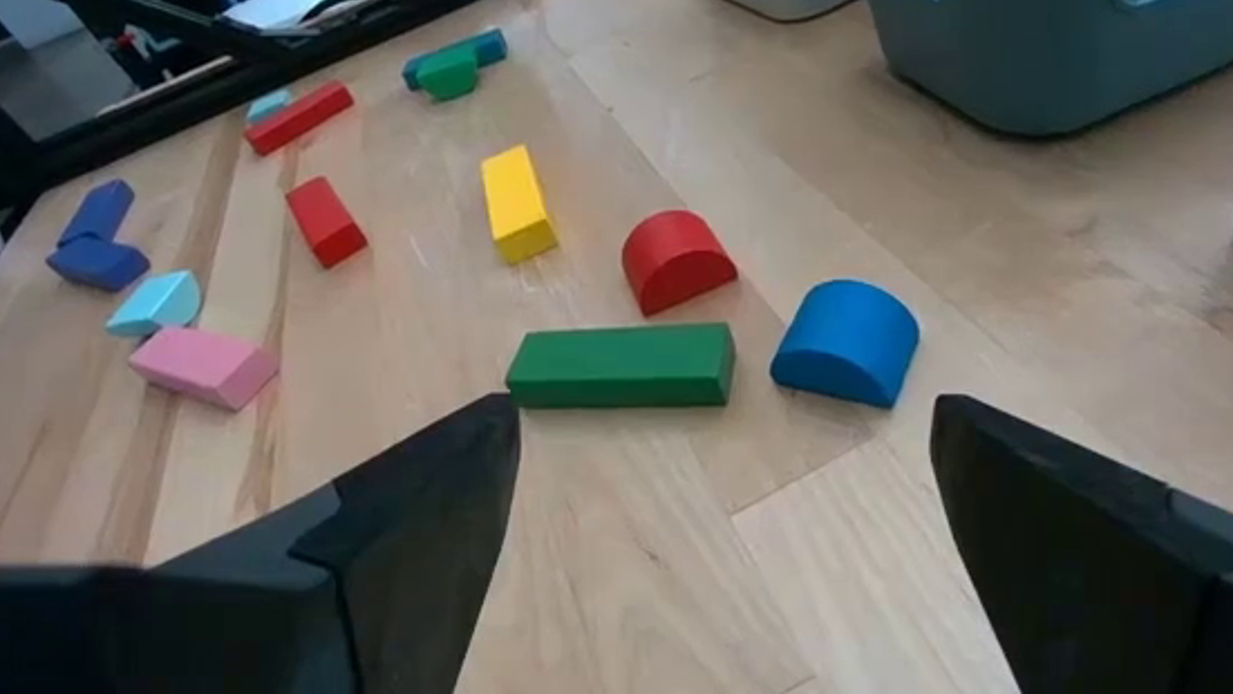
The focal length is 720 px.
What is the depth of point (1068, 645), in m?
0.075
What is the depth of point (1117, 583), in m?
0.068
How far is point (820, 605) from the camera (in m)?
0.172
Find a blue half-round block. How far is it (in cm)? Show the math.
Pixel: (846, 343)
Edges: (791, 323), (910, 362)
Size in the image = √((910 - 791)² + (362 - 323)²) = 125 px
Physical size ≈ 3.6 cm
Distance = focal length · physical size / size in the image = 720 · 3.6 / 125 = 20.7 cm
